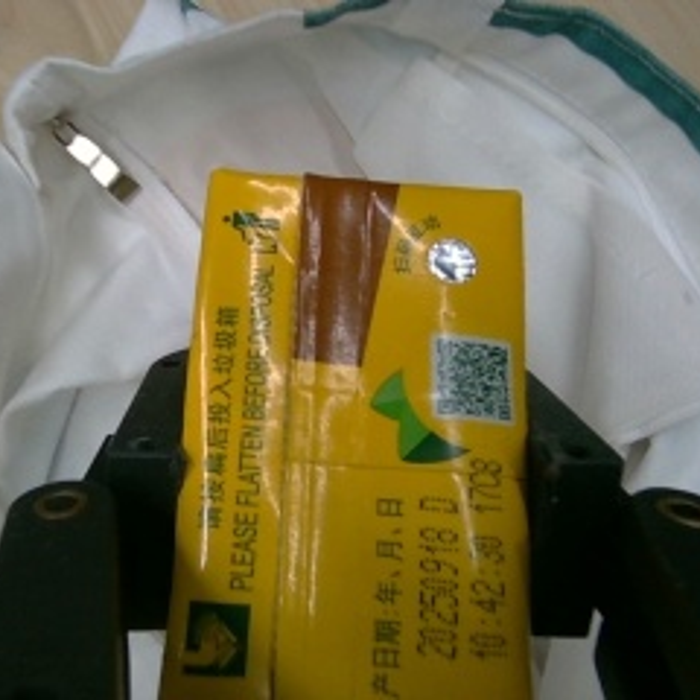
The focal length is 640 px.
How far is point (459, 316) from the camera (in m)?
0.079
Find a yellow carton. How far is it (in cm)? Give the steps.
Position in the image: (351, 590)
Endpoints: (185, 436), (523, 436)
Span in pixels = 523 − 185 = 338 px
Real span ≈ 4.0 cm
Depth = focal length × real span / span in pixels = 640 × 4.0 / 338 = 7.6 cm
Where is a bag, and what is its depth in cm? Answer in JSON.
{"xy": [698, 345], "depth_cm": 16.7}
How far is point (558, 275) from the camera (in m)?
0.198
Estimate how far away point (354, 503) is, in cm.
7.3
